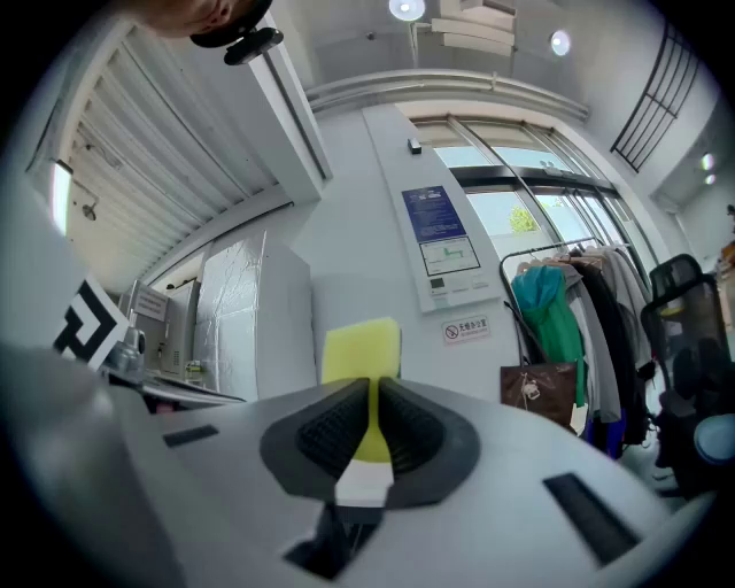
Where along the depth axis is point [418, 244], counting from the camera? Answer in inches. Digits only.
37.8
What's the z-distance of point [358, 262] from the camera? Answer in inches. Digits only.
40.4
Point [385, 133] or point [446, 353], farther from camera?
point [385, 133]
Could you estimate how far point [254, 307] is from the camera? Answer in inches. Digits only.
20.1
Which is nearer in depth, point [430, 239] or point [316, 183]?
point [430, 239]
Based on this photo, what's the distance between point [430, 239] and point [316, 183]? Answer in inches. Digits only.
39.8
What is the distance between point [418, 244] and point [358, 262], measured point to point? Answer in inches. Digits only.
14.4
